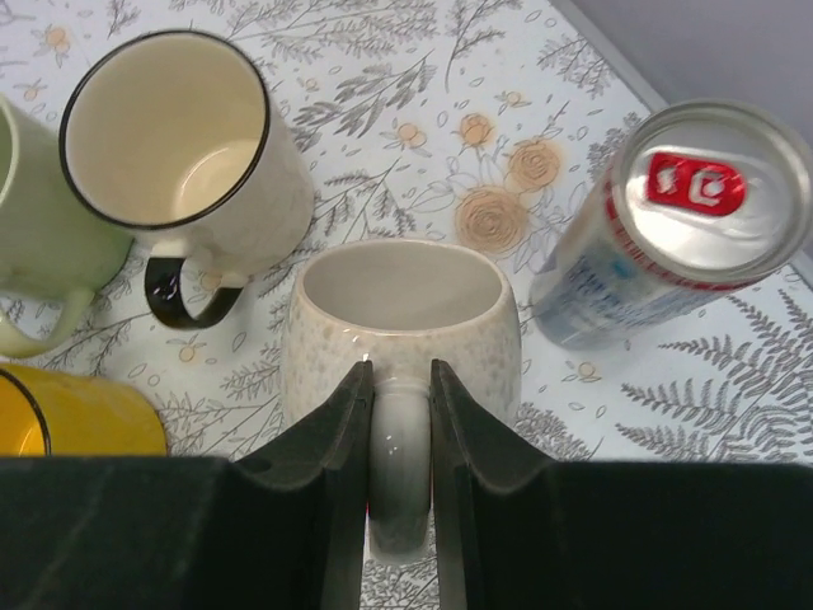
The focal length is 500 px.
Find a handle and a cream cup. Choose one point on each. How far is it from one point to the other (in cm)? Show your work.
Handle: at (403, 439), depth ≈ 11.5 cm
Cream cup: at (179, 153), depth ≈ 26.9 cm
Difference in the image plane ≈ 16.8 cm
Depth difference = 26.9 - 11.5 = 15.4 cm
Distance = √(difference in the image plane² + depth difference²) = √(16.8² + 15.4²) = 22.8 cm
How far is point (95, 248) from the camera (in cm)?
25.1
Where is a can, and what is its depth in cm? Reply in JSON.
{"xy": [686, 229], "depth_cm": 12.8}
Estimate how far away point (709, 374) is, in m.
0.25
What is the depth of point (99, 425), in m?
0.21
